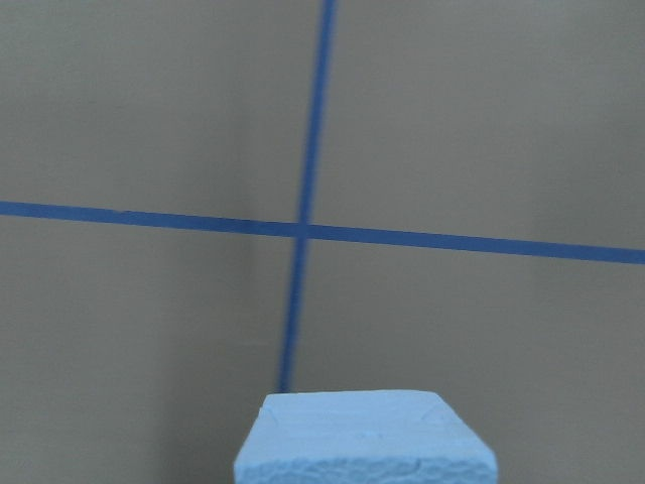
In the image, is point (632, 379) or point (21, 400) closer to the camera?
point (632, 379)

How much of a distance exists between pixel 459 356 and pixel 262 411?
201 millimetres

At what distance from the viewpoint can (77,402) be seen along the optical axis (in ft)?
1.09

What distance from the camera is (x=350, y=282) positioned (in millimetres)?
327

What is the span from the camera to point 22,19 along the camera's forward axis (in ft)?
1.13

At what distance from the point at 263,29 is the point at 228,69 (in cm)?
3.8

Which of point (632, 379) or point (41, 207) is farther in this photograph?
point (41, 207)

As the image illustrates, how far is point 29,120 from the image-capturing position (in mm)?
342

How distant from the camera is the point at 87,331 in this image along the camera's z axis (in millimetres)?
335

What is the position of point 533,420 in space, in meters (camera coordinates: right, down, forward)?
(0.144, 0.121, 0.318)

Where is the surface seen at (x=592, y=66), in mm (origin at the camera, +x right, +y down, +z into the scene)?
(186, -123, 322)

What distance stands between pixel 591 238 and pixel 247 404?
10.37 inches

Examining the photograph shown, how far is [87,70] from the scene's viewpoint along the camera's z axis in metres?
0.34

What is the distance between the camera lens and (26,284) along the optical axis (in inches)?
13.30

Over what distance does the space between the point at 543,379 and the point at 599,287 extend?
2.88 inches

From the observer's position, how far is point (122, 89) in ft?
1.11

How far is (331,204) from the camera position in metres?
0.33

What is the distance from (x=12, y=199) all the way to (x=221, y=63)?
0.597 ft

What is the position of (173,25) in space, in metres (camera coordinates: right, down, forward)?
(-0.108, -0.158, 0.338)

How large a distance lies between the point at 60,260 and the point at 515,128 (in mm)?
335
